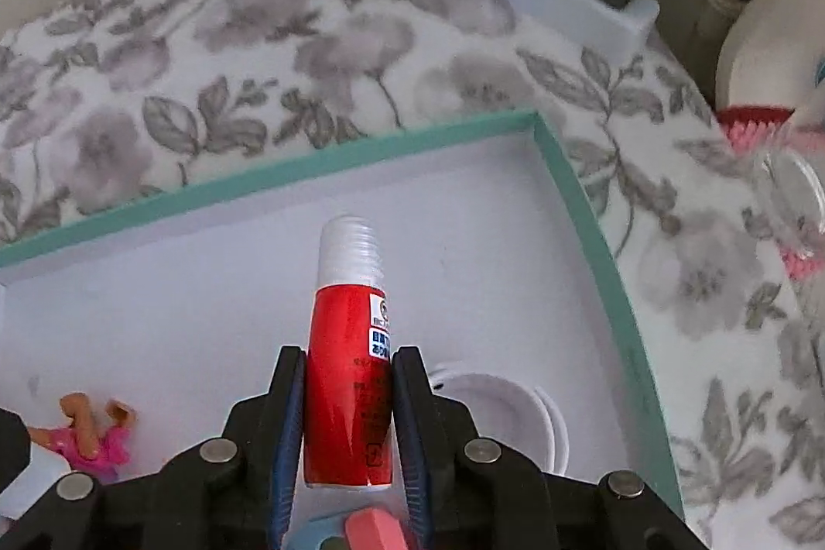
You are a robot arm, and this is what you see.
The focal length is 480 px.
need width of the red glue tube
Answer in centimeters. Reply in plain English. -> My estimate is 2.1 cm.
